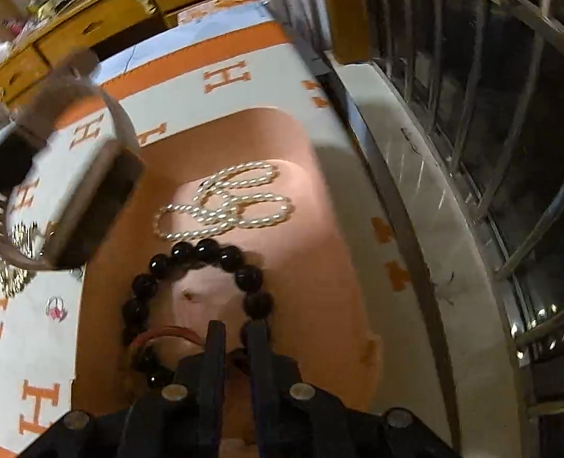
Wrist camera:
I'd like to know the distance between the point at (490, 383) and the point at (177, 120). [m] 0.557
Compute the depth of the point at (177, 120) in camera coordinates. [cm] 26.9
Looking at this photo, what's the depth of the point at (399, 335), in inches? 5.7
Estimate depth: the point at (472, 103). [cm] 42.6
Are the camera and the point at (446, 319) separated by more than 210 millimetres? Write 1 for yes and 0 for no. 1
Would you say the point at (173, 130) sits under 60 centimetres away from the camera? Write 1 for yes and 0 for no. 1
